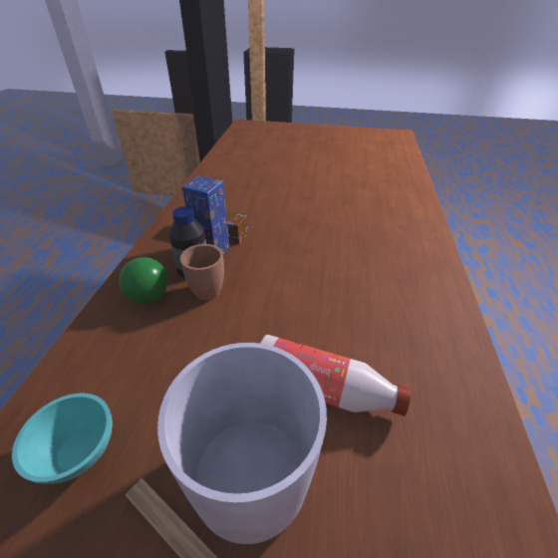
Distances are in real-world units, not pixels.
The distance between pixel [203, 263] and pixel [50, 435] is 28 cm.
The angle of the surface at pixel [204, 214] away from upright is 0 degrees.
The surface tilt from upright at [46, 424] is 23 degrees.
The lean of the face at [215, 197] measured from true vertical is 0 degrees.
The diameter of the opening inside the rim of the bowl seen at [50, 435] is 8 cm.
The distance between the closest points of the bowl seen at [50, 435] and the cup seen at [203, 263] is 19 cm.
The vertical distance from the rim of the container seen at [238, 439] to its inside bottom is 12 cm.
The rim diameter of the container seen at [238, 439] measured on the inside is 12 cm.
